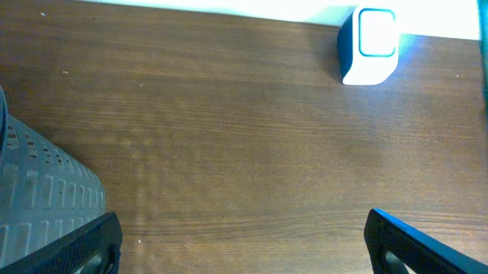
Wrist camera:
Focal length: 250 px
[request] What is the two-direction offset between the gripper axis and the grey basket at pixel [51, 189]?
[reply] 0.159 metres to the left, then 0.055 metres down
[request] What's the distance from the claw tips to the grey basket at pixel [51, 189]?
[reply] 0.192 metres
